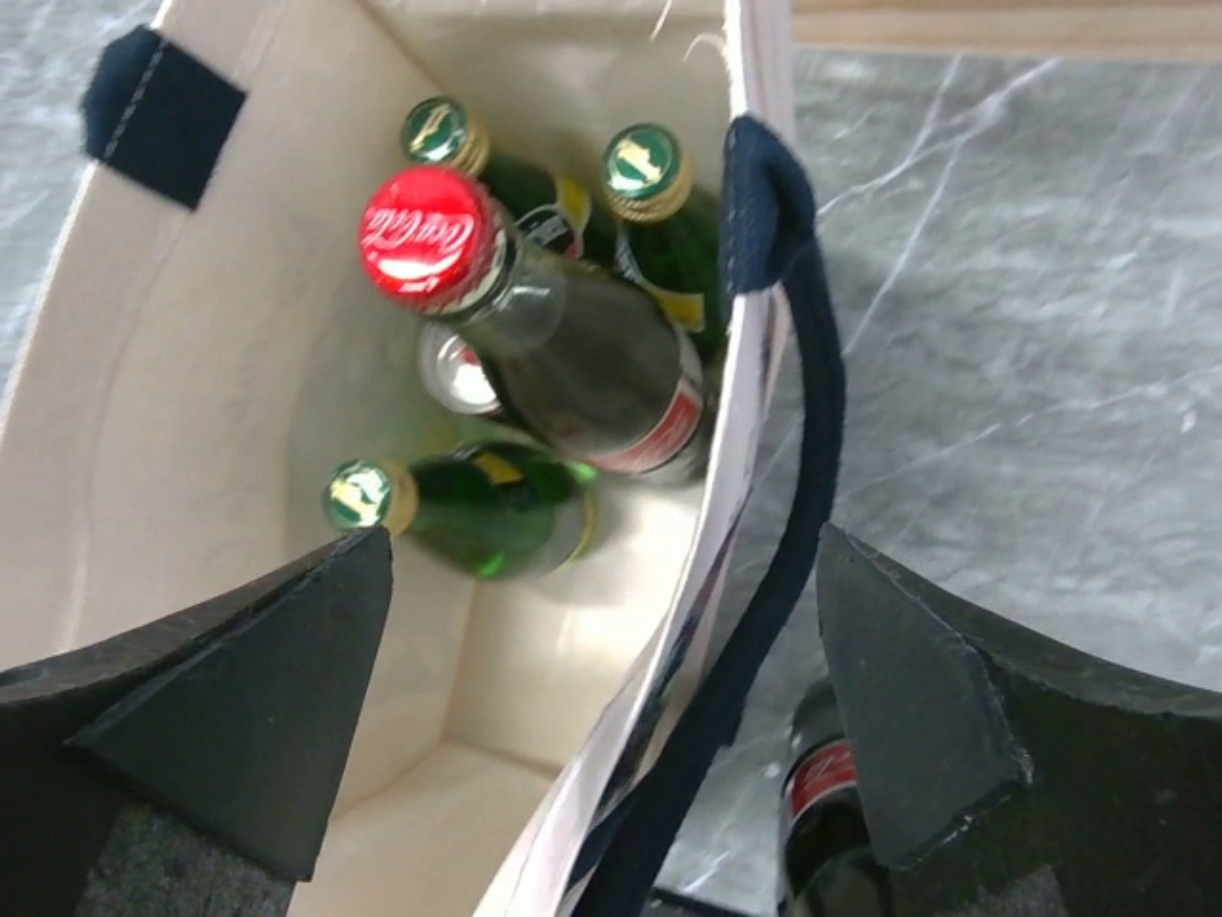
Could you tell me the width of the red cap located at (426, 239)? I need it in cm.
About 2.6 centimetres.

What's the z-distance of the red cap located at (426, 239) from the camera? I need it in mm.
About 138 millimetres.

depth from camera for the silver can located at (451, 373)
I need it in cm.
About 30.1 centimetres.

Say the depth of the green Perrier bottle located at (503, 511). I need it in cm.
About 30.6 centimetres.

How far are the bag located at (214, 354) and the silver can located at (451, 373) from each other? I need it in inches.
About 3.4 inches.

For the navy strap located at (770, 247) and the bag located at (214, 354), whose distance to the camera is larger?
The bag.

